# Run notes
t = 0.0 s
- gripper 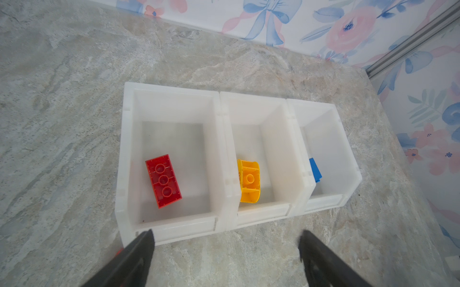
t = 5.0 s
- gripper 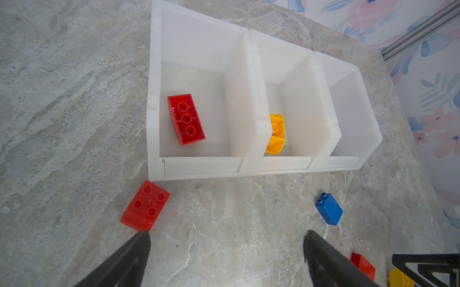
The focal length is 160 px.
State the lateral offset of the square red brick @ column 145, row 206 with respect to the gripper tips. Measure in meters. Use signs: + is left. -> 0.085
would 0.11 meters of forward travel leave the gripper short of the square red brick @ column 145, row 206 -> no
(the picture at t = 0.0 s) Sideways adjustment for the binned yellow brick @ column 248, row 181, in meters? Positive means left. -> -0.036
